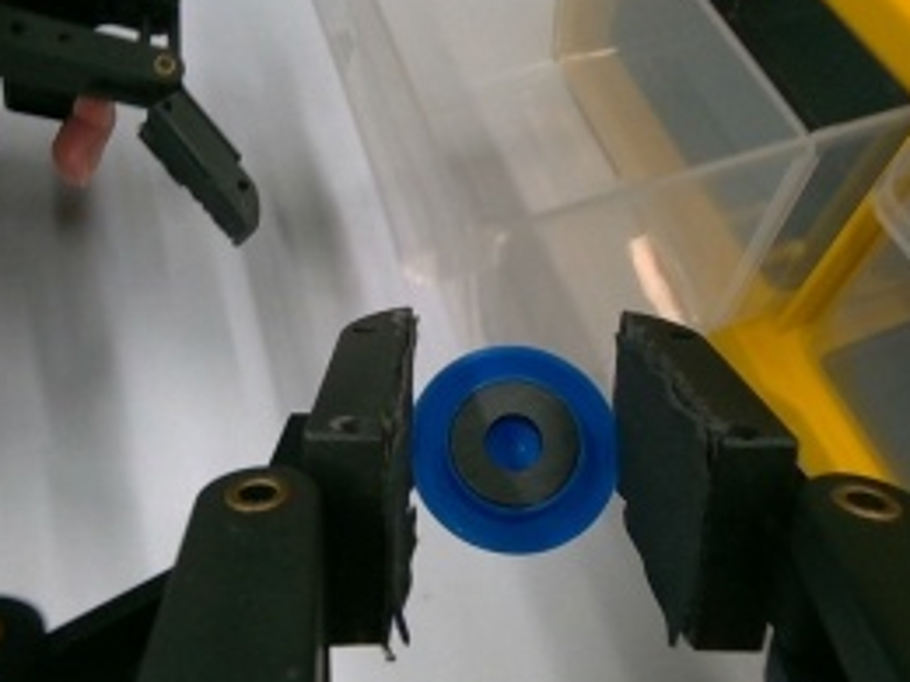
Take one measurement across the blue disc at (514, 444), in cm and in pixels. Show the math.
True size ≈ 2.3 cm
Endpoints: (514, 347), (514, 550)
Apparent size = 550 - 347 = 203 px
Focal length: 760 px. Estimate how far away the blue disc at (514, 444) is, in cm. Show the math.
Depth = focal length × true size / apparent size = 760 × 2.3 / 203 = 8.6 cm
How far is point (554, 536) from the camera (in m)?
0.082
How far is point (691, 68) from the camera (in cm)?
18.7
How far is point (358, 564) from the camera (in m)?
0.072
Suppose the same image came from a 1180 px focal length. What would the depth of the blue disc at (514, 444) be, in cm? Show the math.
Depth = focal length × true size / apparent size = 1180 × 2.3 / 203 = 13.4 cm
